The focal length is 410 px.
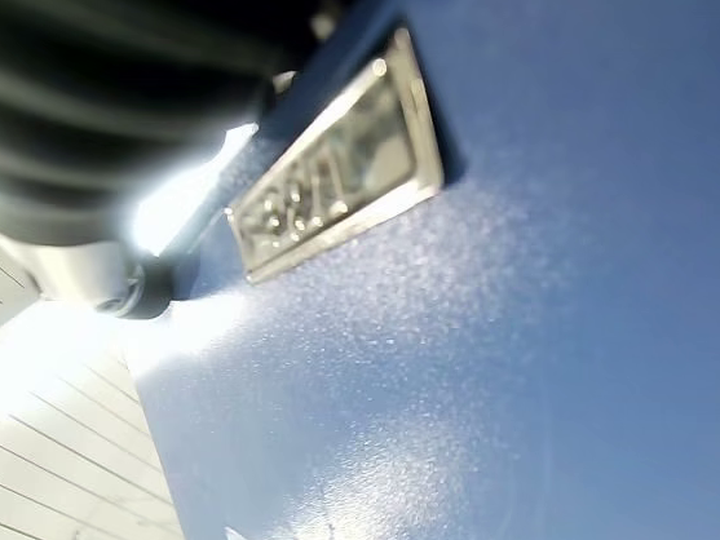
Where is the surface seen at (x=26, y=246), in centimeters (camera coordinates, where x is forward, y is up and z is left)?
(11.4, 0.7, 9.5)

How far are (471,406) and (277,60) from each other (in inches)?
2.88

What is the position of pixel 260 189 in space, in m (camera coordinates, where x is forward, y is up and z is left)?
(0.102, 0.020, 0.025)

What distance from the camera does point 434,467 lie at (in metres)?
0.08

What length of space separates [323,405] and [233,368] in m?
0.05

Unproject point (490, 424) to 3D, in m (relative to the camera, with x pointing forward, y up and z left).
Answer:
(0.066, -0.025, -0.021)

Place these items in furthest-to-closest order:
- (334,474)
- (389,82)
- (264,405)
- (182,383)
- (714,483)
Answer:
(182,383) > (264,405) > (334,474) > (389,82) > (714,483)

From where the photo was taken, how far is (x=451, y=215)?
6.4cm

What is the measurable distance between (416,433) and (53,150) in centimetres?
9.8

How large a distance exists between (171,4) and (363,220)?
4.9cm

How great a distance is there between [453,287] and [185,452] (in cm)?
18.9

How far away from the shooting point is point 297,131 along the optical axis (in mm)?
87

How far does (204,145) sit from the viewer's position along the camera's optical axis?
9.6cm

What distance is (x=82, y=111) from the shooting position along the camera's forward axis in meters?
0.08

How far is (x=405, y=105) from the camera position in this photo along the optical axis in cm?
6.6

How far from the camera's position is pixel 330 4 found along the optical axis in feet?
0.23

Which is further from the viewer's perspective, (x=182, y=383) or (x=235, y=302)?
(x=182, y=383)

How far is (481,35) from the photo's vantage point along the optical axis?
0.06 m

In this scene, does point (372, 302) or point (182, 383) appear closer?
point (372, 302)

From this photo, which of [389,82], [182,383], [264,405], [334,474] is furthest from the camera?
[182,383]

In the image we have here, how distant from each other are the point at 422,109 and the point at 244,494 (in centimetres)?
15.2

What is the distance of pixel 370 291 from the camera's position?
81mm
